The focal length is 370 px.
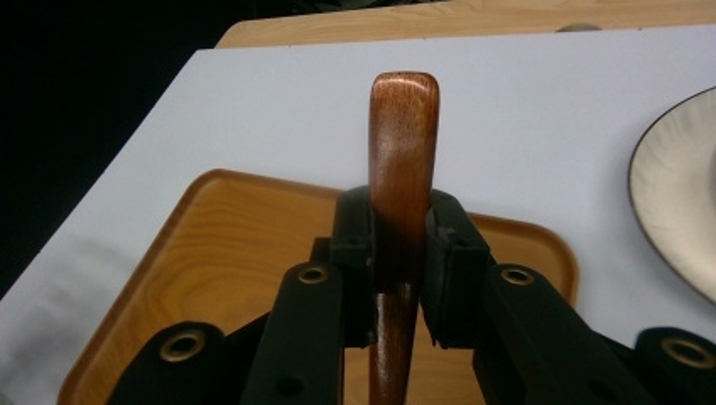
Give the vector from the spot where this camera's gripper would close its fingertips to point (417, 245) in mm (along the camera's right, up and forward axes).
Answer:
(6, -2, -25)

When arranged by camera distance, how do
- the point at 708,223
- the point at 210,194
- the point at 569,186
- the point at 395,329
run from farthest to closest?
the point at 210,194
the point at 569,186
the point at 708,223
the point at 395,329

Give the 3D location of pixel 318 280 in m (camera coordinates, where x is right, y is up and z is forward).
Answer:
(-0.007, -0.015, 0.069)

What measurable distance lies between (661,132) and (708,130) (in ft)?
0.089

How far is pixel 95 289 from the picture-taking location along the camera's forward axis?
39.7 cm

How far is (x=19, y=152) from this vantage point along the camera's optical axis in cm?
74.8

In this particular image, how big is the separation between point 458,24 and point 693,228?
1.097 feet

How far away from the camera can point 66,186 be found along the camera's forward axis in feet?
2.687

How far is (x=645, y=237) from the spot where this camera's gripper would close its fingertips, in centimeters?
19.6

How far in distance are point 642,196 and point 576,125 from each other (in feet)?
0.291

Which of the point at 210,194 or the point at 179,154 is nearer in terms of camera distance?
the point at 210,194

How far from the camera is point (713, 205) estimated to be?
0.730 ft

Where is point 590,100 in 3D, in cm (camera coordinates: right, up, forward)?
(19.5, 8.6, 30.4)

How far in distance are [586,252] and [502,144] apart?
0.111 m

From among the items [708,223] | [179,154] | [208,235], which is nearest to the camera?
[708,223]

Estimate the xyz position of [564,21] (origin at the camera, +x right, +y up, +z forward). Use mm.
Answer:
(223, 195, 389)

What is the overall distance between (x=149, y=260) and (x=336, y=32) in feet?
1.274

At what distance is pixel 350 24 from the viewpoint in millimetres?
526

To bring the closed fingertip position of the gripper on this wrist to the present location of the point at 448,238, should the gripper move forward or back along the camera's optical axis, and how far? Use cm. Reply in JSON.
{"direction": "back", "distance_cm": 3.7}

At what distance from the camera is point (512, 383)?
0.198 feet

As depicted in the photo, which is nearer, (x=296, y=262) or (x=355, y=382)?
(x=355, y=382)

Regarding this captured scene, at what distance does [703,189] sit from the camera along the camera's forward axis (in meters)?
0.229

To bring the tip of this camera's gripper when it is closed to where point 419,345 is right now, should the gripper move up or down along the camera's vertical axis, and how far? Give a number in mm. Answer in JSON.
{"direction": "down", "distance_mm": 89}

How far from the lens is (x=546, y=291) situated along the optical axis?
6.7cm

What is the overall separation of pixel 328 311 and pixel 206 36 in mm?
1448

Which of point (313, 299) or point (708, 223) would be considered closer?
point (313, 299)

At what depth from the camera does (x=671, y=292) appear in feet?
0.718
